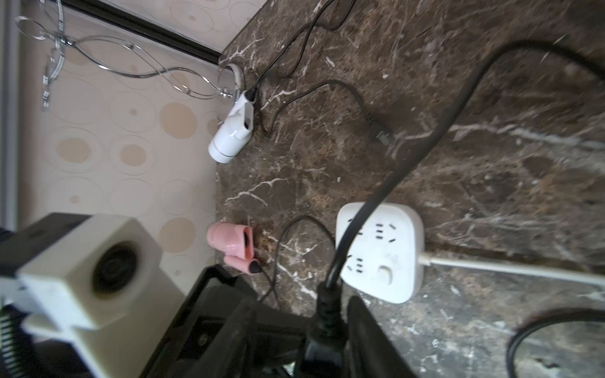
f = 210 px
Along the gripper's forward direction, how far do the fingertips have left to the square white power strip located at (x=383, y=269)?
(A) 6.2 inches
(B) 4.1 inches
(C) 14.0 inches
(D) 9.3 inches

(B) 4.1 inches

lateral delta fingertips to the square white power strip located at (x=383, y=269)
(A) left: 3.4 inches
(B) right: 3.4 inches

(B) right: 3.4 inches

